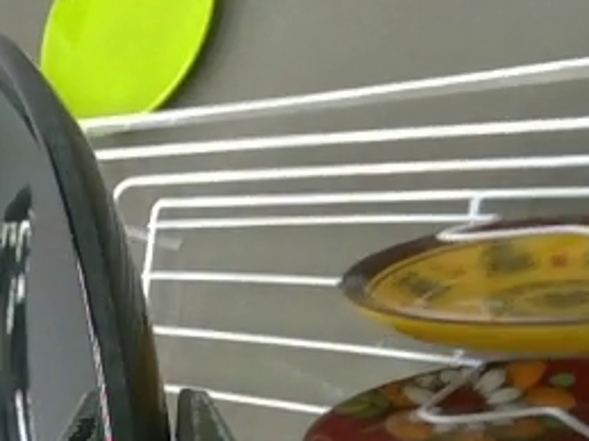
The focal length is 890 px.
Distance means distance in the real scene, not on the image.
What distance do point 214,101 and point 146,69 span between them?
0.062m

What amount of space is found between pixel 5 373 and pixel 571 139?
0.288 metres

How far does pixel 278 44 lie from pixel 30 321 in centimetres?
35.8

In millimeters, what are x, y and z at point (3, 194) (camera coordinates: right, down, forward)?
(-60, -6, 179)

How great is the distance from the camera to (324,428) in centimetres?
33.7

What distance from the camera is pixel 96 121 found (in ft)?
1.866

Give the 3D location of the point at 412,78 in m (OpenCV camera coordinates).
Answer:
(0.057, -0.070, 0.460)

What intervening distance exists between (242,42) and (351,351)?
0.201 m

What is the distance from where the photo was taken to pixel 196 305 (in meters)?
0.498

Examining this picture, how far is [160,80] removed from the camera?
21.76 inches

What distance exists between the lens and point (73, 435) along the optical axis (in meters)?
0.114

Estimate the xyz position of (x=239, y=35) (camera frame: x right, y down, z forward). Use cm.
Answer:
(-3.3, -10.8, 53.3)

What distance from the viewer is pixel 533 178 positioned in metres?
0.411

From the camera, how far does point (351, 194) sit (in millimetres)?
461

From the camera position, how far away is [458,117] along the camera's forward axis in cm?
43.9

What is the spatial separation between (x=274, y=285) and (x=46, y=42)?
0.267 m

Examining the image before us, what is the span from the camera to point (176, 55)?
549 mm

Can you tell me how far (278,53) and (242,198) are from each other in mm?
85
